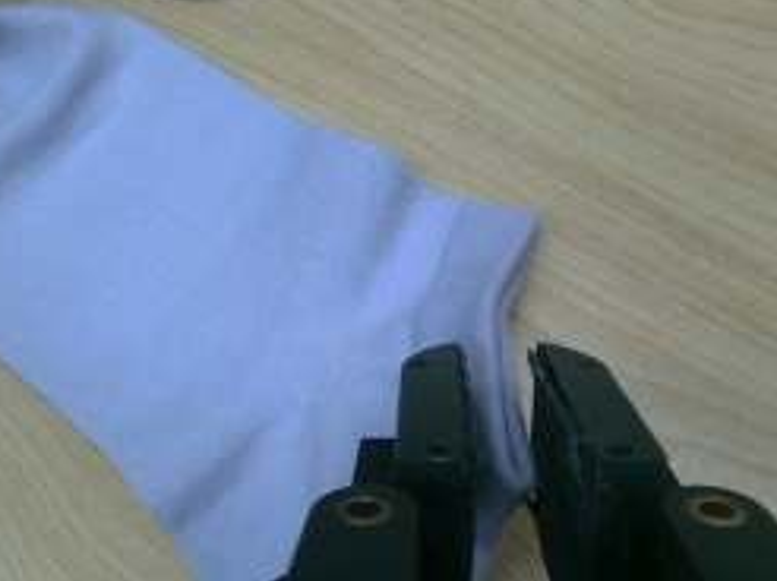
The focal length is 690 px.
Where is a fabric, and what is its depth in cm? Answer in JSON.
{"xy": [194, 254], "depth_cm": 14.1}
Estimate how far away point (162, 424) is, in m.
0.120
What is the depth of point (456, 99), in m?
0.158
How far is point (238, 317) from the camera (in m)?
0.130
